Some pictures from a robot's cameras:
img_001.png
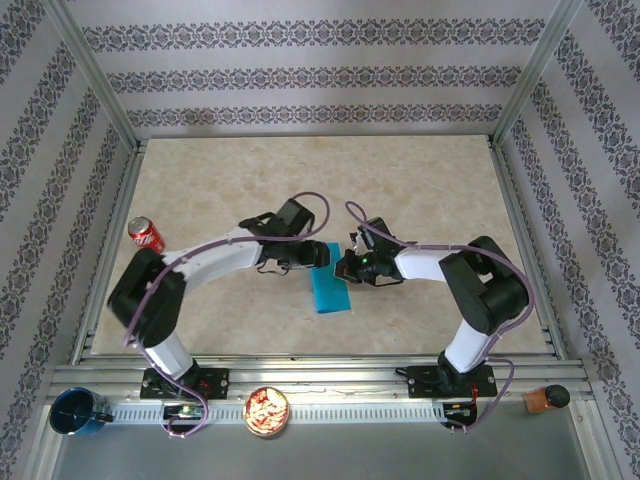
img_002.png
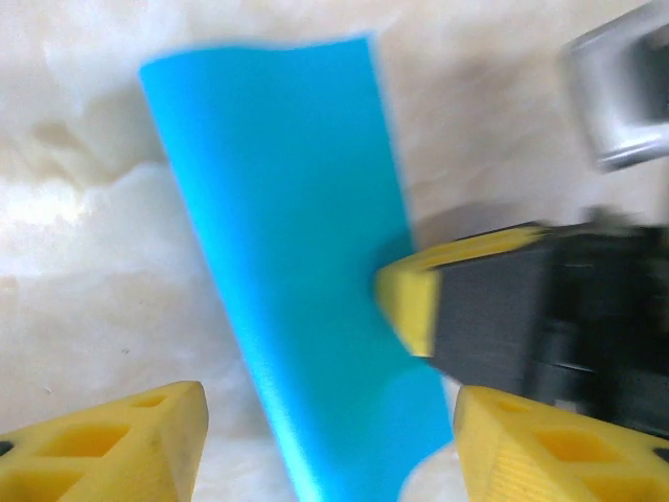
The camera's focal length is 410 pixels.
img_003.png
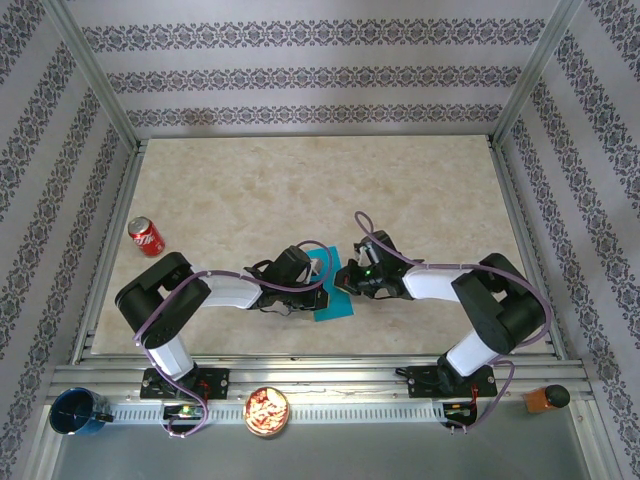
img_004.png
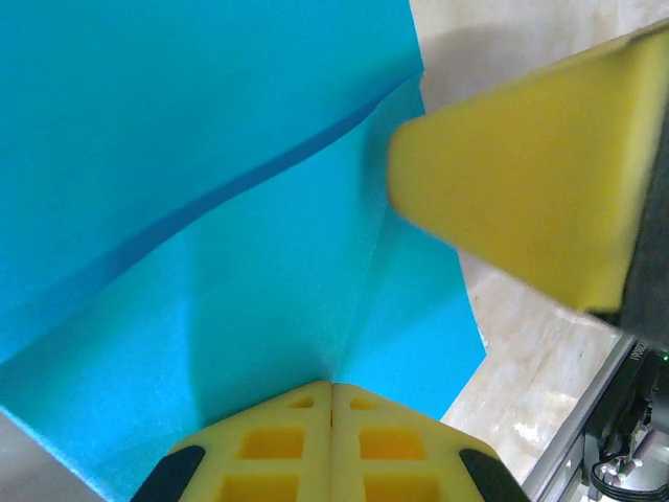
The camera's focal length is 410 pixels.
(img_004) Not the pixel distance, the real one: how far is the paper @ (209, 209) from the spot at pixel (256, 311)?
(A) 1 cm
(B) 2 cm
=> (B) 2 cm
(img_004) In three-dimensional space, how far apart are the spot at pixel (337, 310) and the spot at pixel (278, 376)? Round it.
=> 2 cm
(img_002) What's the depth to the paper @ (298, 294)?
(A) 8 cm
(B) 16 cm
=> (B) 16 cm
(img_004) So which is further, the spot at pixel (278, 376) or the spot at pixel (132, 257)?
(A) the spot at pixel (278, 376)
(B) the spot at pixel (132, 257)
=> (A) the spot at pixel (278, 376)
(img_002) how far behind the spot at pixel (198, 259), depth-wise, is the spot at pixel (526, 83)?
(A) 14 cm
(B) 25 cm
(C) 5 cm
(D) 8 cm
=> (C) 5 cm
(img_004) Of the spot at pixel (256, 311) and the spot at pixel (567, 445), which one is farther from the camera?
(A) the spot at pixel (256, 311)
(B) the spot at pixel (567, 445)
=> (B) the spot at pixel (567, 445)
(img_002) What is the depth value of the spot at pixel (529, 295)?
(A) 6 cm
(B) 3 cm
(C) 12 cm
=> (C) 12 cm
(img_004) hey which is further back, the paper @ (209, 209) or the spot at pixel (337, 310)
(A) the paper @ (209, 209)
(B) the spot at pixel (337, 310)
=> (B) the spot at pixel (337, 310)
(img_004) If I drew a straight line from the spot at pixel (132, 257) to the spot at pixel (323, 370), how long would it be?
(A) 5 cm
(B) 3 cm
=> (A) 5 cm
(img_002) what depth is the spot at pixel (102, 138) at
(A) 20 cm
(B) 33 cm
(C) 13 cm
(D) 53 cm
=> (C) 13 cm
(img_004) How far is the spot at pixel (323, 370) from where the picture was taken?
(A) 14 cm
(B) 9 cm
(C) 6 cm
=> (B) 9 cm
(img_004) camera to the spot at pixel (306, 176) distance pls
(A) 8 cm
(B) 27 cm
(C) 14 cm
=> (A) 8 cm
